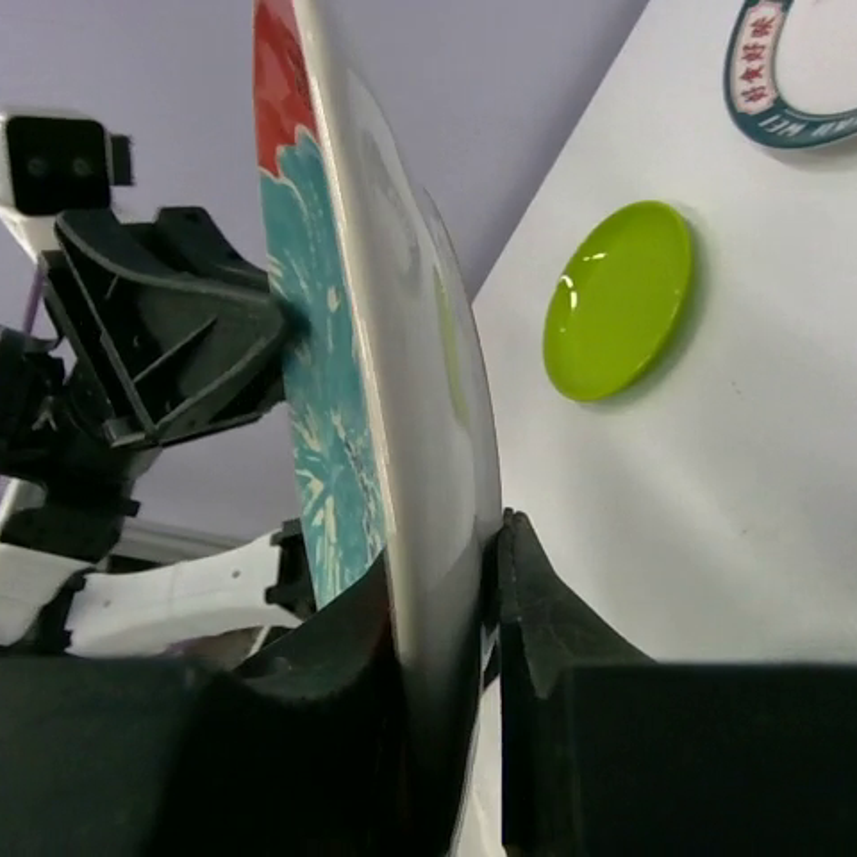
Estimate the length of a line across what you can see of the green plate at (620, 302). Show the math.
Real size ≈ 14.7 cm
Edge pixels: (571, 396), (667, 205)
Apparent size = sqrt((667 - 571)^2 + (396 - 205)^2) = 214 px
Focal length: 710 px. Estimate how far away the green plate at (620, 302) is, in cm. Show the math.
Depth = focal length * real size / apparent size = 710 * 14.7 / 214 = 48.8 cm
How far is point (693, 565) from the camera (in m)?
0.392
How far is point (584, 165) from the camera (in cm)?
61.0
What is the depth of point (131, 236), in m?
0.286
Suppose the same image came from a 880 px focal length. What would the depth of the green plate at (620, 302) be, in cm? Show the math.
Depth = focal length * real size / apparent size = 880 * 14.7 / 214 = 60.4 cm
